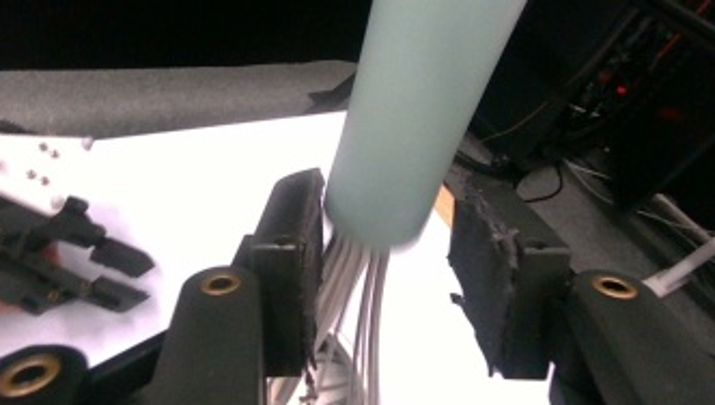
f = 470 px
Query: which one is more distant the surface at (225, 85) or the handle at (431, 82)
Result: the surface at (225, 85)
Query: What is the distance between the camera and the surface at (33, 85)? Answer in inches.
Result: 47.2in
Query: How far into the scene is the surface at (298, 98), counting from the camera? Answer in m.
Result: 1.525m
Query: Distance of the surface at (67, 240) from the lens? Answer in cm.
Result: 32.0cm
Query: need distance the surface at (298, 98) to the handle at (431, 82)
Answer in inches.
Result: 58.8in
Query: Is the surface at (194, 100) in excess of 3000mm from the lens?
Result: no
